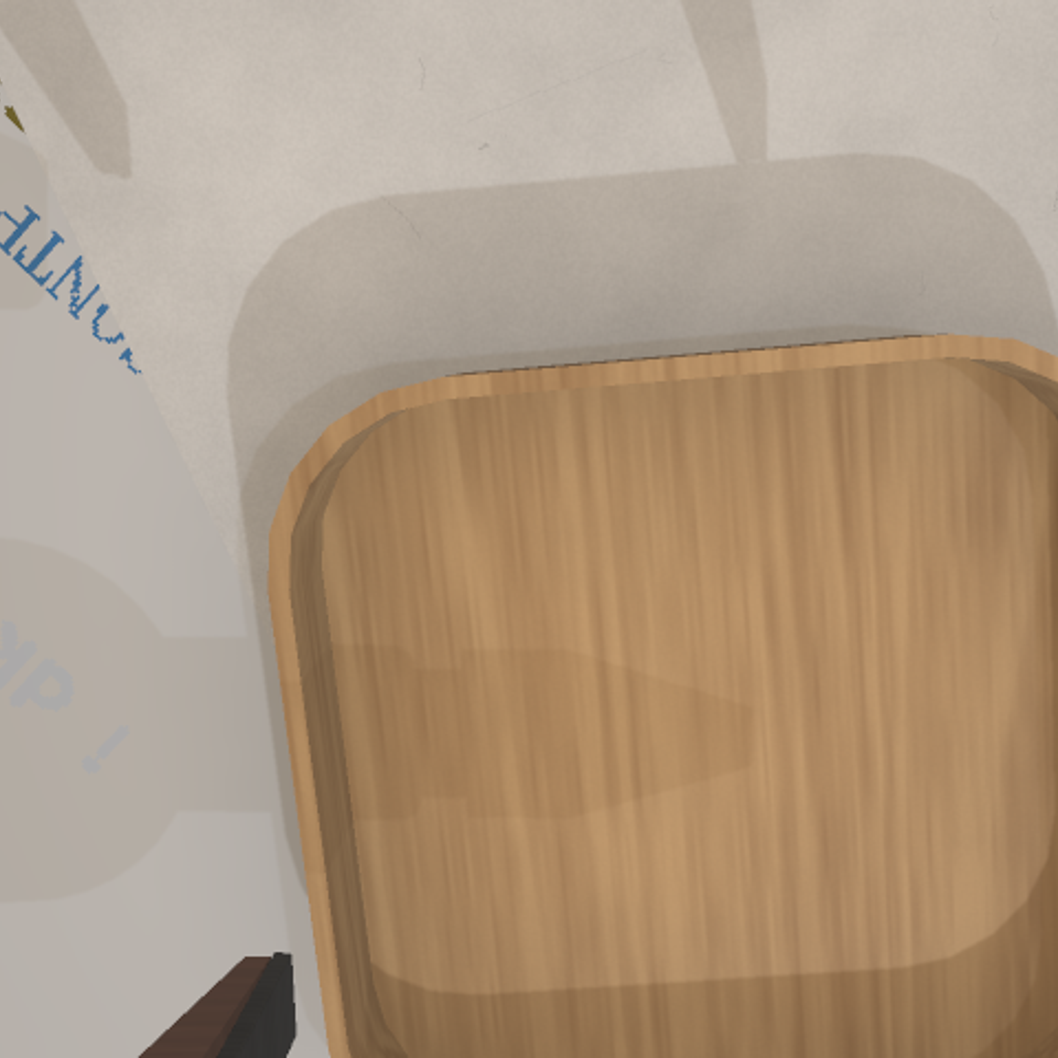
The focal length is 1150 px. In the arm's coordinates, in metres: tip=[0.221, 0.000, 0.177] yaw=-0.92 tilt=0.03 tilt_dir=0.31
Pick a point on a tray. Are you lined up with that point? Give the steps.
Tray: at (730, 708)
Going straight down, the gripper lands at: (678, 750)
Error right in the picture: about 0.010 m
Error up in the picture: about 0.008 m
Picture right, in the arm's axes = (cos(yaw), sin(yaw)) = (cos(-0.92), sin(-0.92)) = (0.606, -0.796)
Picture up, in the arm's axes = (-sin(yaw), cos(yaw)) = (0.796, 0.606)
Move = error right * picture right + error up * picture up = 0.010 * (0.606, -0.796) + 0.008 * (0.796, 0.606) = (0.012, -0.003) m
Goal = tip + move = (0.221, 0.000) + (0.012, -0.003) = (0.233, -0.003) m
Distance to move = sqrt(0.012^2 + (-0.003)^2) = 0.012 m
Lined up (within 0.02 m)? 0.012 < 0.02, so yes
